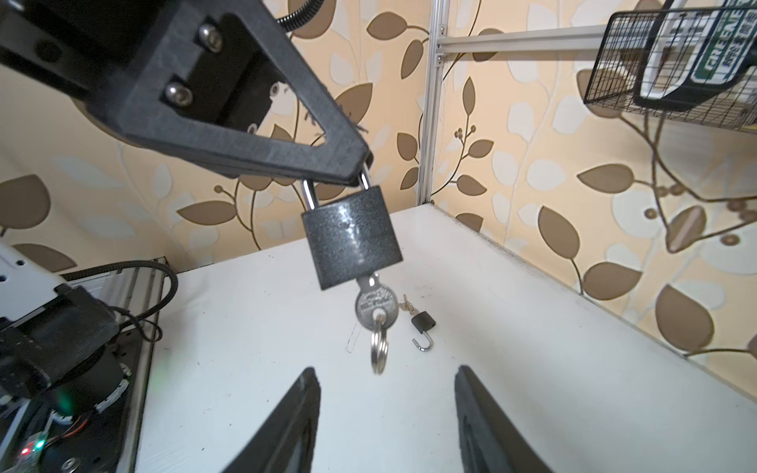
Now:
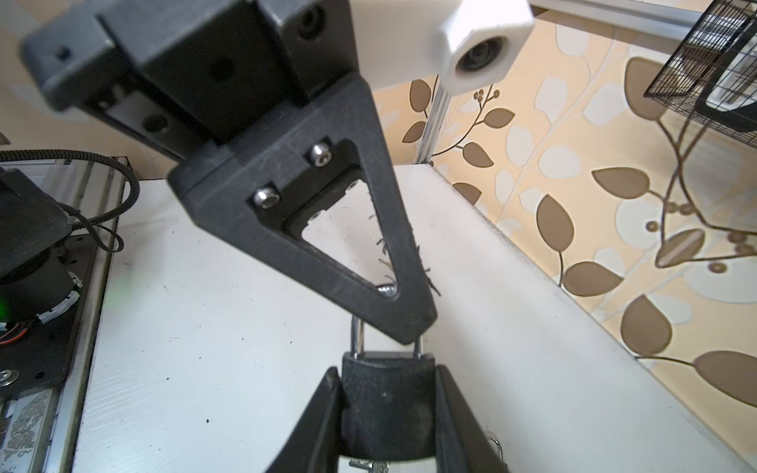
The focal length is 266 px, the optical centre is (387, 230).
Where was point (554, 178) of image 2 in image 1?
[545, 190]
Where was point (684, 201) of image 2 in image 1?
[671, 183]
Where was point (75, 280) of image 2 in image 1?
[125, 370]
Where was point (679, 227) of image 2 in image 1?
[676, 208]
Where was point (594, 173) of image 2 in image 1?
[579, 176]
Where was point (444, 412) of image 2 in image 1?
on the gripper
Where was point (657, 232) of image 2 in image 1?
[657, 218]
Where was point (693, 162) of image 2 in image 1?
[666, 146]
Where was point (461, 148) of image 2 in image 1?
[455, 182]
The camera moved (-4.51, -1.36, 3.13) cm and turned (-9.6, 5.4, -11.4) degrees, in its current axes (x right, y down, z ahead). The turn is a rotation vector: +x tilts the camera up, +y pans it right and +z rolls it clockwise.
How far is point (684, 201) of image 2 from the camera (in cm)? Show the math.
Match in image 1: (671, 183)
Lens distortion: small
With the camera's turn undone = (671, 183) rotated by (9.6, -5.4, 11.4) degrees = (636, 194)
Disparity in x = 636 - 684 = -48 px
Pixels from centre = 636 - 387 = 249 px
Depth = (focal length * move right - pixels from centre * move ahead) / disparity = (266 * (-4.51) - 249 * 3.13) / (-48) = (-1199.66 - 779.37) / (-48) = -1979.03 / (-48) = 41.2 cm
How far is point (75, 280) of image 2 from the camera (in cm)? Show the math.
Match in image 1: (125, 370)
Lens distortion: small, but non-square pixels can throw off triangulation
Depth by eye ≈ 31.0 cm
